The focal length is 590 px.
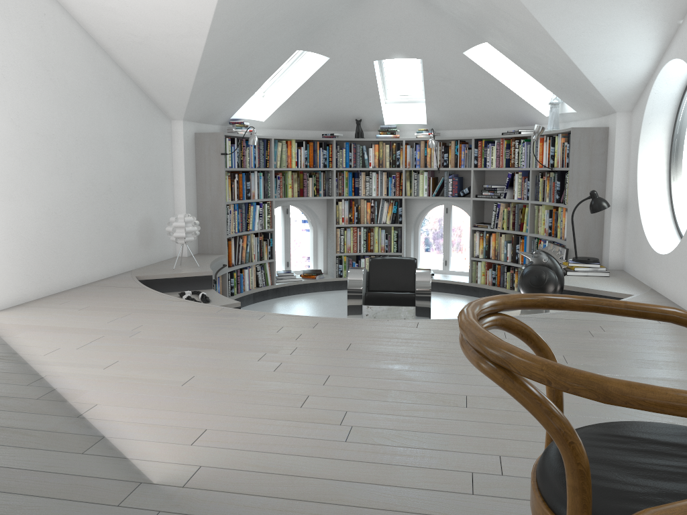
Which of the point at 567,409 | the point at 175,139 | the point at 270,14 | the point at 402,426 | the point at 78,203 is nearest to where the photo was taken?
the point at 402,426

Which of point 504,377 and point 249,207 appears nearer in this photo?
point 504,377

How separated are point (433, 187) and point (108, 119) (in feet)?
14.1

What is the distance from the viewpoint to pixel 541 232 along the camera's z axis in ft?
22.2

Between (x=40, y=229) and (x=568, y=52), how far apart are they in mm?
4280

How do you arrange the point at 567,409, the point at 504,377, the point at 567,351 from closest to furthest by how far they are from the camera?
the point at 504,377, the point at 567,409, the point at 567,351

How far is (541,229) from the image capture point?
6.80 metres

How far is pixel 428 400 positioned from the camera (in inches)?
97.5

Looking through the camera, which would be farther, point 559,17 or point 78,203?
point 78,203

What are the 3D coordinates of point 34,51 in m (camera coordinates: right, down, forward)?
(-2.25, -1.37, 4.33)

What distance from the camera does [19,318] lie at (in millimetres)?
3855

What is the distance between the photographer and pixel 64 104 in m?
4.67

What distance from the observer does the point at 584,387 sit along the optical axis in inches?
27.8

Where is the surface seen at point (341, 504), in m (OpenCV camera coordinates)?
(0.00, 0.76, 1.71)

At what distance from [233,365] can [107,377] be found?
580 mm

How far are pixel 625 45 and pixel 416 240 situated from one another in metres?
4.39

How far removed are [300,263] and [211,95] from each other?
2177 cm

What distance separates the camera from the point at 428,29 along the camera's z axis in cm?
643

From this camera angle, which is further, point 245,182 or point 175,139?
point 245,182

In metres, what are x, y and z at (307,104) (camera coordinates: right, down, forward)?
(-0.45, -1.72, 7.53)

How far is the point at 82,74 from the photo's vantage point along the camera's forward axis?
4886mm

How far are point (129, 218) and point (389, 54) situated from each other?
349 centimetres

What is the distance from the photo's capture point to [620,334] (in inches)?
136
